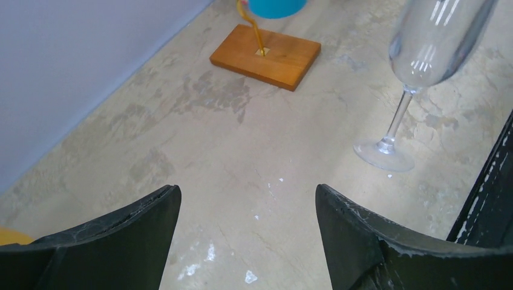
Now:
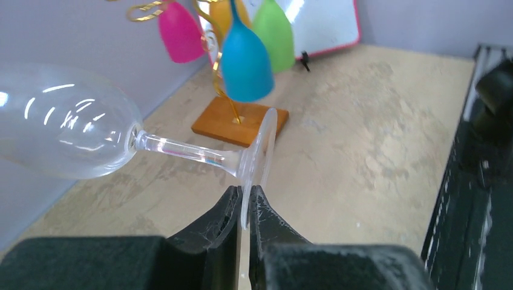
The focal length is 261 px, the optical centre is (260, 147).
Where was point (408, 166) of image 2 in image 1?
[459, 115]
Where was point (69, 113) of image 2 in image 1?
out of view
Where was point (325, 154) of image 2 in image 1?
[359, 96]
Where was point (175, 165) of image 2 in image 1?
[191, 99]
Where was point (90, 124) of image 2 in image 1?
out of view
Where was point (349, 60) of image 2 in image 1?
out of view
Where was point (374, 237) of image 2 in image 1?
[406, 191]
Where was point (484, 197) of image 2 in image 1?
out of view
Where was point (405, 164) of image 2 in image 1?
[456, 112]
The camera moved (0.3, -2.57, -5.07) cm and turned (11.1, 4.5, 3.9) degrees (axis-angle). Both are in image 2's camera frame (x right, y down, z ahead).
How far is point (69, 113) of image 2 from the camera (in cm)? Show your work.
In image 1: out of view, so can't triangulate
Depth by eye ~ 13.9 cm
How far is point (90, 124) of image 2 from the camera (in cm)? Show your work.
In image 1: out of view, so can't triangulate
Depth by eye ~ 14.2 cm
